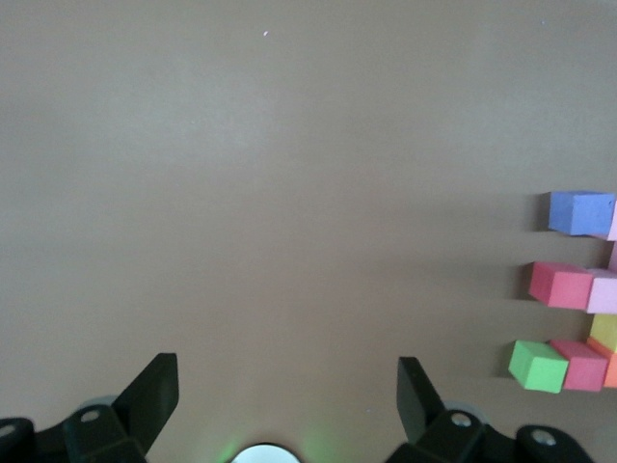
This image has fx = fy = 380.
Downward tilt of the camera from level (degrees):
79
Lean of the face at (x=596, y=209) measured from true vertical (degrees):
90
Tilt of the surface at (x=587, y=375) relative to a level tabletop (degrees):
1
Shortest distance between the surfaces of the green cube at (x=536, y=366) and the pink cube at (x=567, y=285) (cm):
8
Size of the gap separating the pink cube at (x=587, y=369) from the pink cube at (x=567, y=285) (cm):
8
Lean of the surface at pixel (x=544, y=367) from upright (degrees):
88
